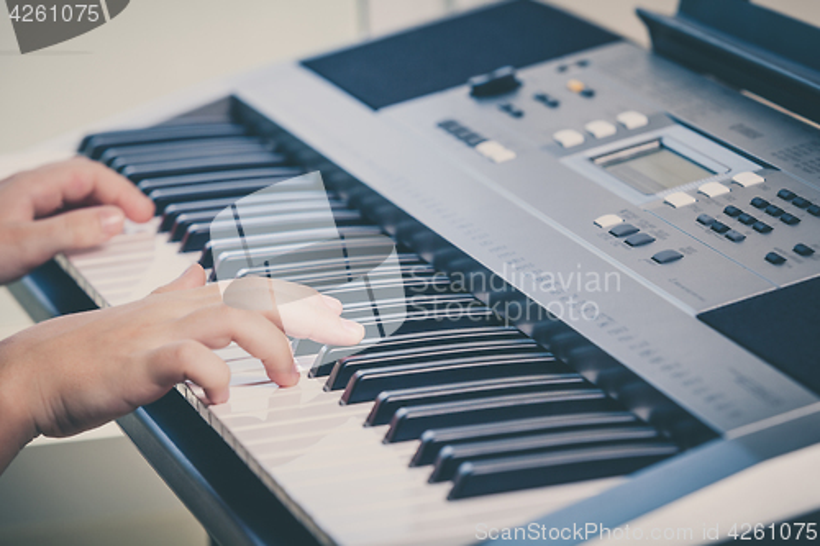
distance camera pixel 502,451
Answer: 0.448 m
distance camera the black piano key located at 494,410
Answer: 0.473 m
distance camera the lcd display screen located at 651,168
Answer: 0.567 m
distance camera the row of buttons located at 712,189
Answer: 0.538 m
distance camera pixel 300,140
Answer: 0.628 m
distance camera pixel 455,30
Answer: 0.725 m
